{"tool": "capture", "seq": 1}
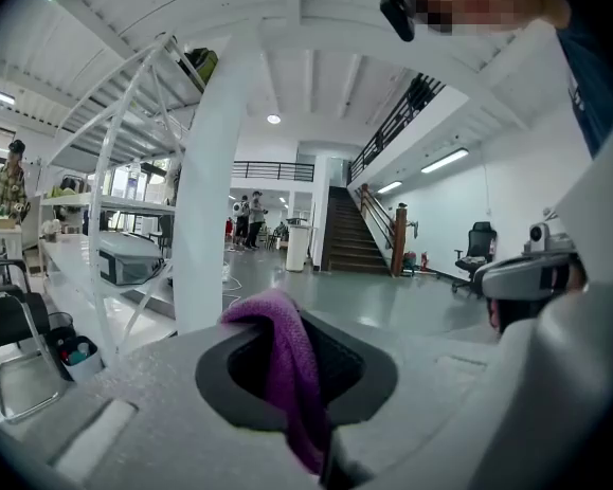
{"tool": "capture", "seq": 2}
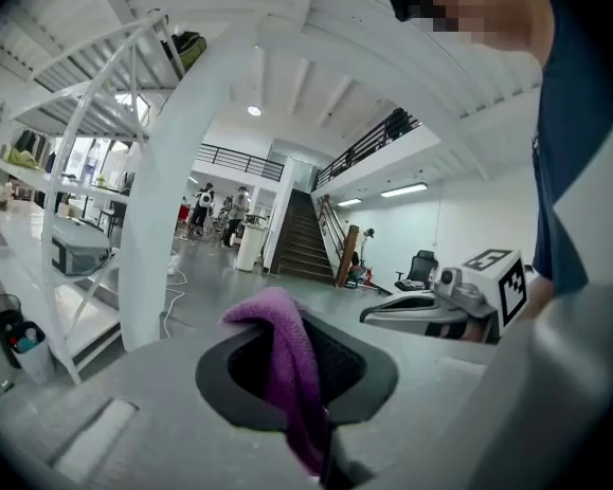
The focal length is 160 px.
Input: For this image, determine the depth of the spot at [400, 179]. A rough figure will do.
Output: About 10 feet.
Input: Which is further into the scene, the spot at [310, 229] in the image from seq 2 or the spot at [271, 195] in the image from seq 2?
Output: The spot at [271, 195] in the image from seq 2.
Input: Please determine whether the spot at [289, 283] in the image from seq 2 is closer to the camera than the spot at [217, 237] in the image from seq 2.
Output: Yes.
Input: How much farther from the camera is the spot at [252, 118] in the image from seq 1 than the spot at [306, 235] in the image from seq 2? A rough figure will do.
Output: 5 feet.
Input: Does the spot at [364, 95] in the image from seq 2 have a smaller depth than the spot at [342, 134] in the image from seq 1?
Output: Yes.
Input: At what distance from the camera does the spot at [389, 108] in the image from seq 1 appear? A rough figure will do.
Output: About 15 feet.
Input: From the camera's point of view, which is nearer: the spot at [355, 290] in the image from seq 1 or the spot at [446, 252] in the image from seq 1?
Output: The spot at [355, 290] in the image from seq 1.
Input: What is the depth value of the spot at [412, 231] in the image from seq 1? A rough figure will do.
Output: About 13 feet.
